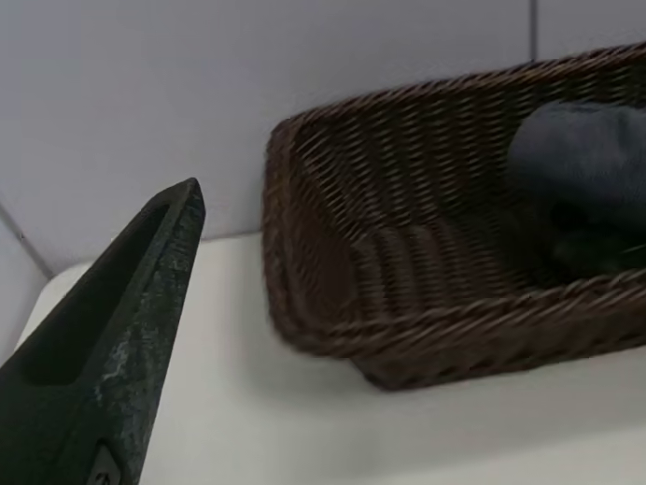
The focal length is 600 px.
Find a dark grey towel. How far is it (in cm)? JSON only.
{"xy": [597, 153], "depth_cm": 31.5}
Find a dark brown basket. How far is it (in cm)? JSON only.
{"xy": [419, 289], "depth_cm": 39.5}
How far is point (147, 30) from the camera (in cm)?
37.3
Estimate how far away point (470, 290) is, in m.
0.388
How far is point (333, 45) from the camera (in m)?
0.390
